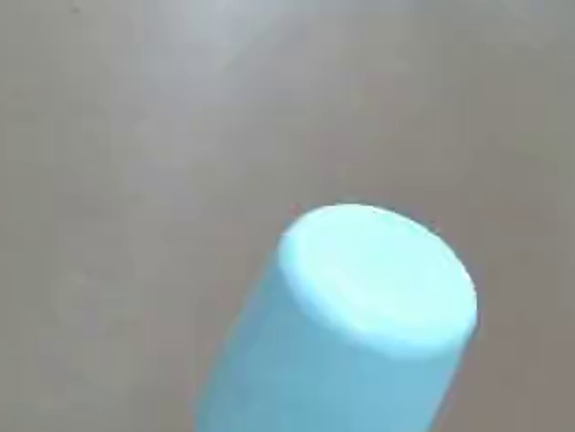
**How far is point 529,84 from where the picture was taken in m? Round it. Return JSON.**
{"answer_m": 0.55}

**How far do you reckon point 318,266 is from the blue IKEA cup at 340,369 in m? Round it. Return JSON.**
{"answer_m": 0.03}

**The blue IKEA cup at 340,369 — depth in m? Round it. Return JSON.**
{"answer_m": 0.19}

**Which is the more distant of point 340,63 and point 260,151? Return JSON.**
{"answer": "point 340,63"}

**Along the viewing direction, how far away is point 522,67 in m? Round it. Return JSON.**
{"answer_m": 0.57}

